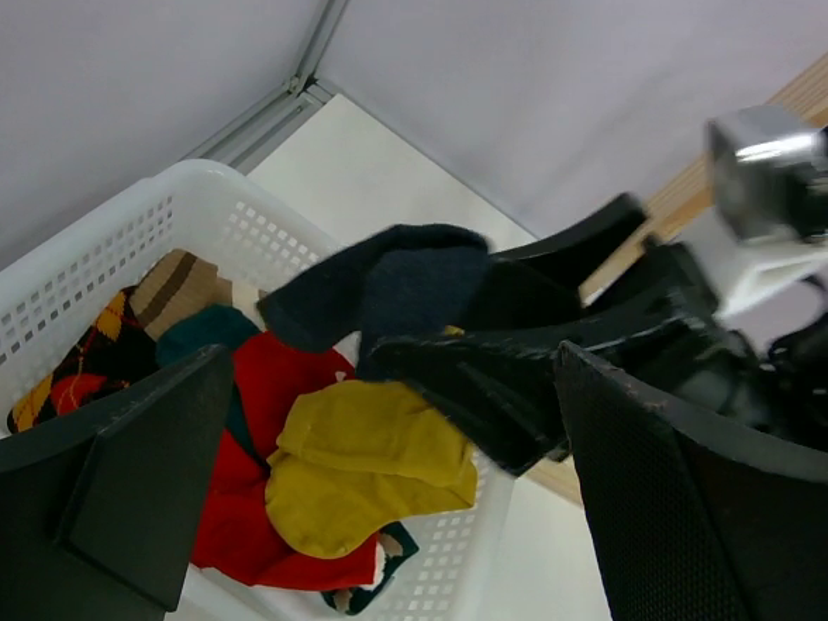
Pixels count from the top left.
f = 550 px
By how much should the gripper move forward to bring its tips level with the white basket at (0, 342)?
9.8 cm
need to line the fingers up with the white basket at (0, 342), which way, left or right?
left
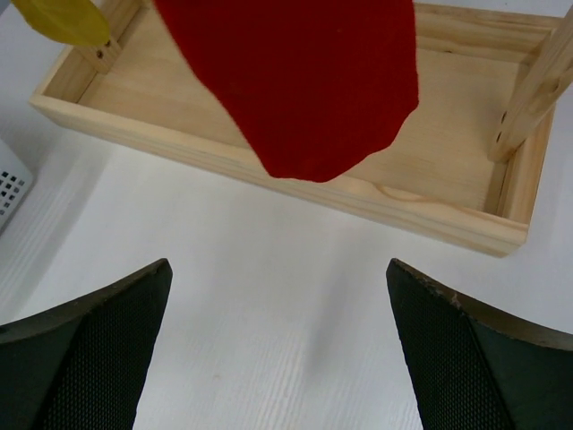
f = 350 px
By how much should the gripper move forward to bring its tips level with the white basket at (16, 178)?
22.8 cm
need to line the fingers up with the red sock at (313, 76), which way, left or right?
right
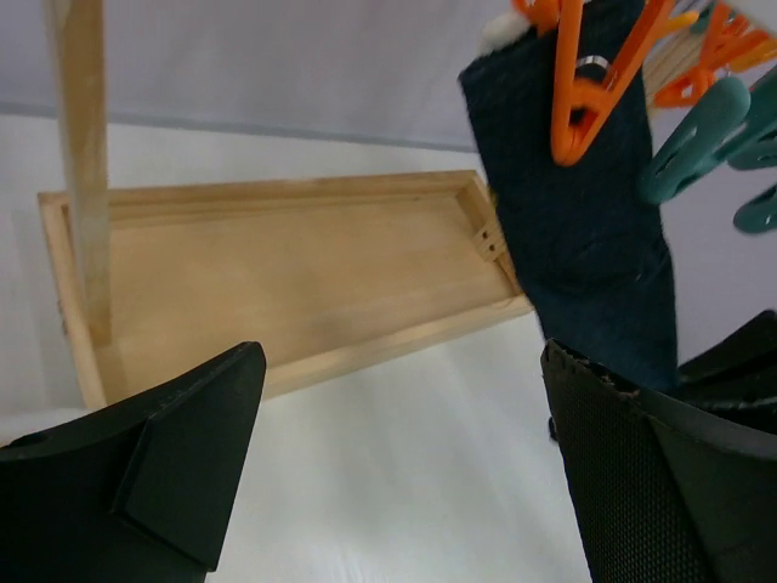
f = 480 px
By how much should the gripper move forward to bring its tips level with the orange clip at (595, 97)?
8.7 cm
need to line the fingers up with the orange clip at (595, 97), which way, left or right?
right
